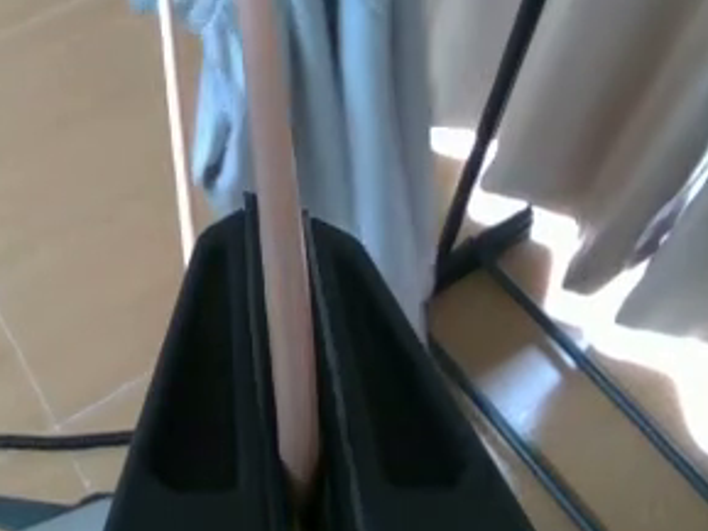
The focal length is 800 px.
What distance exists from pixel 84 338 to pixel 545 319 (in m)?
0.684

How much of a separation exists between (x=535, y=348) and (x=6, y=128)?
966 mm

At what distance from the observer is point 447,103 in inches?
49.88

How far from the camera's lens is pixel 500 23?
42.68 inches

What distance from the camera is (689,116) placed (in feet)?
3.089

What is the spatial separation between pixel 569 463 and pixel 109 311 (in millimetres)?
694

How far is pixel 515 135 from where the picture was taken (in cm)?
122.2

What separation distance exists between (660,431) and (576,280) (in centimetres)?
23.5

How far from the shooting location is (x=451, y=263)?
1249mm

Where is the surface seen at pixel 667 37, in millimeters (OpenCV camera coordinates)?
(323, -240, 911)

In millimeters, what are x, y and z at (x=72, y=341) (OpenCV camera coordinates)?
(-432, 117, 1172)

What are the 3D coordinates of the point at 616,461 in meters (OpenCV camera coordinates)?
(0.340, 0.262, 1.131)

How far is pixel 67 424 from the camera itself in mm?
1107

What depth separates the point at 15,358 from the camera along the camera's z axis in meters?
1.156

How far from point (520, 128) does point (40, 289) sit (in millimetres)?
768

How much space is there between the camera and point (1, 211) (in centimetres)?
128.1

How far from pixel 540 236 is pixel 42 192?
807 millimetres

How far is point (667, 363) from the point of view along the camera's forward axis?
1.191 m
